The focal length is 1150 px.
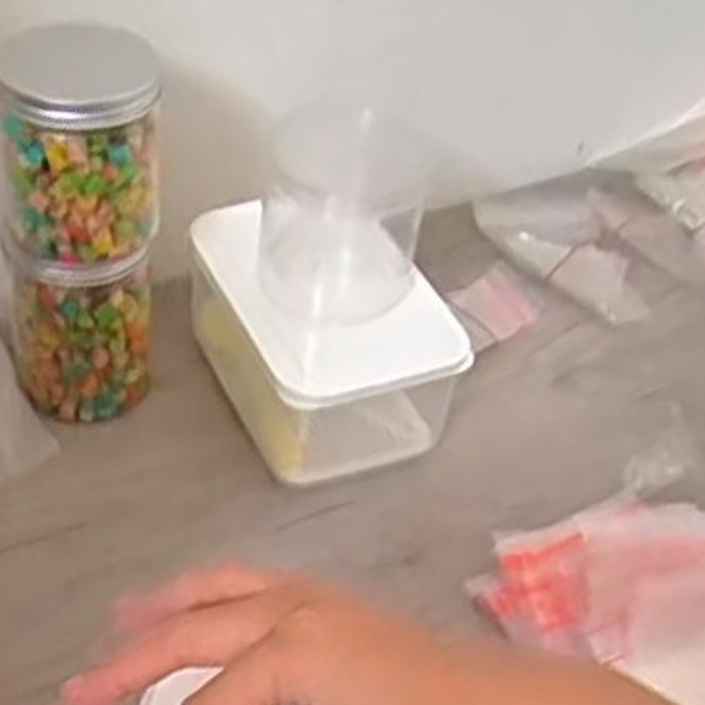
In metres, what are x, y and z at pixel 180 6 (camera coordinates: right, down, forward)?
(-0.115, -0.229, 0.775)

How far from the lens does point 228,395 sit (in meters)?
0.766

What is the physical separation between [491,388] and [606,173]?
251 mm

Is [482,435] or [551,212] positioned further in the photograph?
[551,212]

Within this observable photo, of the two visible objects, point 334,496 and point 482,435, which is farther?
point 482,435

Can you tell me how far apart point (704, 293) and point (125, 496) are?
488 mm

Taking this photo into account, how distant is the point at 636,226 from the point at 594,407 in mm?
186

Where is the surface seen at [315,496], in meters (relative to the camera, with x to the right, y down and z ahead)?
(-0.023, 0.090, 0.710)

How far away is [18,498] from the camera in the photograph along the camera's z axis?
675 millimetres

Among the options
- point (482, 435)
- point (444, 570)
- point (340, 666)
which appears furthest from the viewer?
point (482, 435)

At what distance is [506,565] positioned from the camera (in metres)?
0.662

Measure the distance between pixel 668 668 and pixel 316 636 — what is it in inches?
15.19

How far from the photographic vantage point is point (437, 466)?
0.756m

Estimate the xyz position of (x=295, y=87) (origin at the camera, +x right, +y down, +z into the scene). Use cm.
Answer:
(-4.1, -18.5, 82.3)

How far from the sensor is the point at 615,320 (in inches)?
35.27

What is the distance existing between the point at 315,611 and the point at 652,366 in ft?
2.037

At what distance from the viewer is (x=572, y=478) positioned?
0.776 m

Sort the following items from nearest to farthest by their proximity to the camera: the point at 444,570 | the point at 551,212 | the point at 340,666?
the point at 340,666, the point at 444,570, the point at 551,212

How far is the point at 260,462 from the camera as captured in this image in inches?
28.64

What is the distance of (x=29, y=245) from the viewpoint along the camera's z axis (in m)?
0.661

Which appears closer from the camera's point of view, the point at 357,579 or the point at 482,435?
the point at 357,579

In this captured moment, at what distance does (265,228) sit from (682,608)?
12.85 inches

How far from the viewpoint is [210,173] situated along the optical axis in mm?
791
